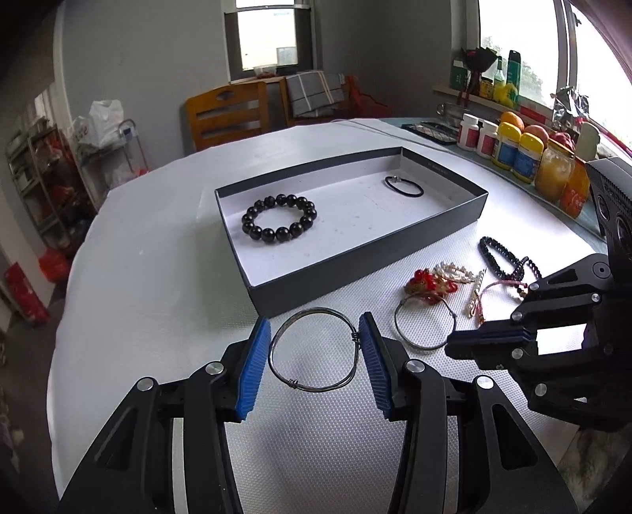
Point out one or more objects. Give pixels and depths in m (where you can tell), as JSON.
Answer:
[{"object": "silver wire bangle", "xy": [314, 348]}, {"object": "tabletop", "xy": [157, 277], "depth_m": 0.223}, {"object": "black hair tie", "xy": [404, 186]}, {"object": "black bead bracelet", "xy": [279, 218]}, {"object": "dark tray", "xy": [367, 272], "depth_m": 0.209}]

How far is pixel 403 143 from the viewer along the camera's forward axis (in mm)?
483

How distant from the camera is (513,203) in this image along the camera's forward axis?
30.7 centimetres

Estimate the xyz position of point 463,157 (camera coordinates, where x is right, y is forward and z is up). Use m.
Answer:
(0.331, 0.438, 0.233)

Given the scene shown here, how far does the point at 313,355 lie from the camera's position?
0.535 feet

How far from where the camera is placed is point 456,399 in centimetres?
6.3

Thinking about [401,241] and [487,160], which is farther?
[487,160]

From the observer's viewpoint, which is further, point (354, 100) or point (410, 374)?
point (354, 100)

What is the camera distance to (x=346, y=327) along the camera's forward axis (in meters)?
0.178

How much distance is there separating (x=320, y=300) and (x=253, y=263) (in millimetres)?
77

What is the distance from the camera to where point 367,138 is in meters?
0.503

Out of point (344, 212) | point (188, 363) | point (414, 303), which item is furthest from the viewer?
point (344, 212)

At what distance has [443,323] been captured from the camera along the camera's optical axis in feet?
0.564

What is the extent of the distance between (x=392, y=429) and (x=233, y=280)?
0.180m

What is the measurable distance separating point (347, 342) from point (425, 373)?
100 millimetres

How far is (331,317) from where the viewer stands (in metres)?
0.185

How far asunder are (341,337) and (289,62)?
5.069 feet

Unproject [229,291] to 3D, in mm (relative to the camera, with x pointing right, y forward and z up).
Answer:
(-77, 207, -27)
